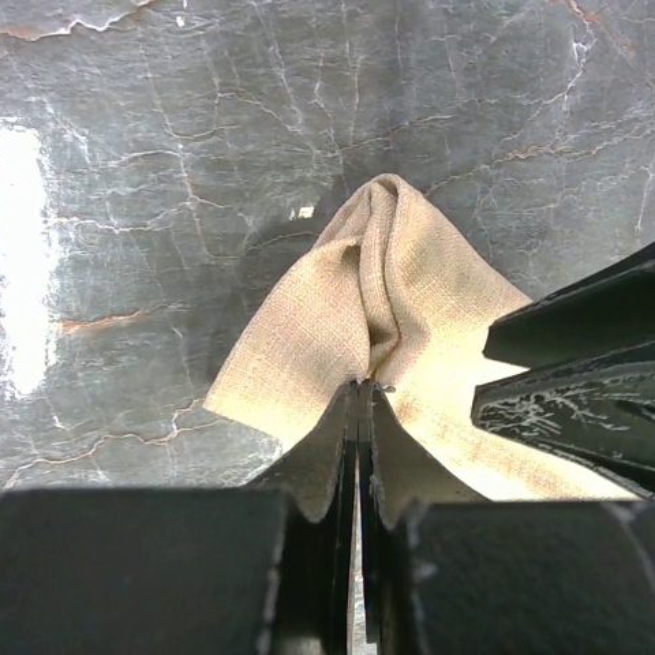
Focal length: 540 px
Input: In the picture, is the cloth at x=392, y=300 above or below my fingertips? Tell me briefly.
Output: The cloth at x=392, y=300 appears above the fingertips in the picture.
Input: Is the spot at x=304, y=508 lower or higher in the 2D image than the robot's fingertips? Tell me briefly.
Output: The spot at x=304, y=508 is lower in the 2D image.
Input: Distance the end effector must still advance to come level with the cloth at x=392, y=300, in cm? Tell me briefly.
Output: 2.1cm or so.
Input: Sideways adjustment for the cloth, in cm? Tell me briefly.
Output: Just about 0.9cm to the right.
